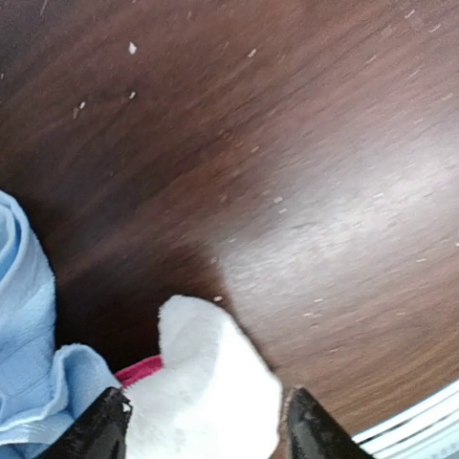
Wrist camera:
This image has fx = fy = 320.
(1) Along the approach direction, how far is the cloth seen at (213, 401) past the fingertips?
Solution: 1.5 centimeters.
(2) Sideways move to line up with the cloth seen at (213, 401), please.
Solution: Right: 0.4 centimeters.
